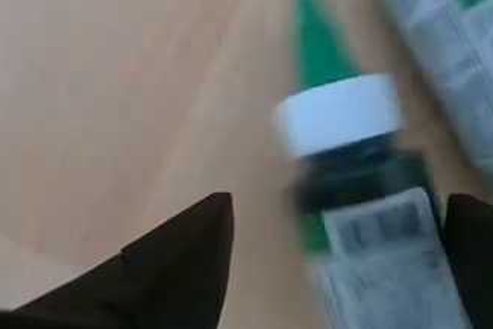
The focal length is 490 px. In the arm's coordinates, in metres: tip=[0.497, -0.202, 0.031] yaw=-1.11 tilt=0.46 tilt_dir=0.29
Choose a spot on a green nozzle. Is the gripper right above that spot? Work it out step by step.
Green nozzle: at (326, 65)
Spot straight below the gripper: (338, 216)
Error right in the image: about -0.002 m
Error up in the image: about 0.034 m
Image right, in the arm's axes = (cos(yaw), sin(yaw)) = (cos(-1.11), sin(-1.11)) = (0.445, -0.896)
Image up, in the arm's axes = (-sin(yaw), cos(yaw)) = (0.896, 0.445)
Move = error right * image right + error up * image up = -0.002 * (0.445, -0.896) + 0.034 * (0.896, 0.445) = (0.030, 0.017) m
Goal = tip + move = (0.497, -0.202) + (0.030, 0.017) = (0.527, -0.185) m
Distance to move = sqrt(0.030^2 + 0.017^2) = 0.034 m
Lined up (within 0.02 m)? 0.034 >= 0.02, so no
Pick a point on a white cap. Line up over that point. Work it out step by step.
White cap: at (340, 112)
Spot straight below the gripper: (338, 216)
Error right in the image: about 0.001 m
Error up in the image: about 0.022 m
Image right, in the arm's axes = (cos(yaw), sin(yaw)) = (cos(-1.11), sin(-1.11)) = (0.445, -0.896)
Image up, in the arm's axes = (-sin(yaw), cos(yaw)) = (0.896, 0.445)
Move = error right * image right + error up * image up = 0.001 * (0.445, -0.896) + 0.022 * (0.896, 0.445) = (0.020, 0.009) m
Goal = tip + move = (0.497, -0.202) + (0.020, 0.009) = (0.517, -0.193) m
Distance to move = sqrt(0.020^2 + 0.009^2) = 0.022 m
Lined up before the move (within 0.02 m)? 0.022 >= 0.02, so no
